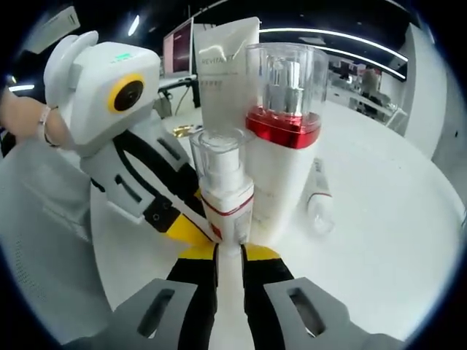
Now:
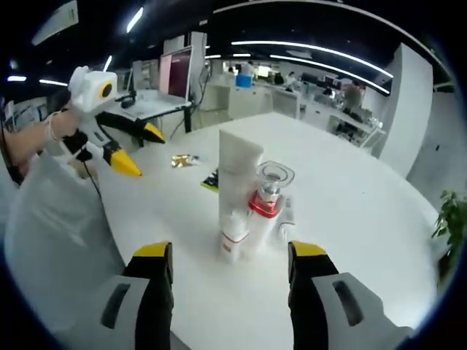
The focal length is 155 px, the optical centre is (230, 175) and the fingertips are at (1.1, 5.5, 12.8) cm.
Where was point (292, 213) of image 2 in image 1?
[325, 180]
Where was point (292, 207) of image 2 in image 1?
[324, 172]
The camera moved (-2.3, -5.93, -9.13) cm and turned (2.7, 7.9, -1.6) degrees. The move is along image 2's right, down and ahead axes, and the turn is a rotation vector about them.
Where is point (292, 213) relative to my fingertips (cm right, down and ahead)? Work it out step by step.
Same point in image 1: (325, 180)
Lens distortion: too large to triangulate
Estimated depth ≈ 28.7 cm
Right of the camera ≈ 12.3 cm
Down from the camera ≈ 7.5 cm
From the fingertips = (right, down, depth) − fingertips = (12.3, 7.5, 28.7) − (1.1, 5.5, 12.8) = (11.2, 2.0, 15.9) cm
Between the fingers? no
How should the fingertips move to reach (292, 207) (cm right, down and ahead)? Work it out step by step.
Same point in image 1: (324, 172)
Lens distortion: too large to triangulate
Estimated depth ≈ 30.1 cm
Right of the camera ≈ 12.9 cm
Down from the camera ≈ 6.6 cm
From the fingertips = (right, down, depth) − fingertips = (12.9, 6.6, 30.1) − (1.1, 5.5, 12.8) = (11.8, 1.1, 17.3) cm
Between the fingers? no
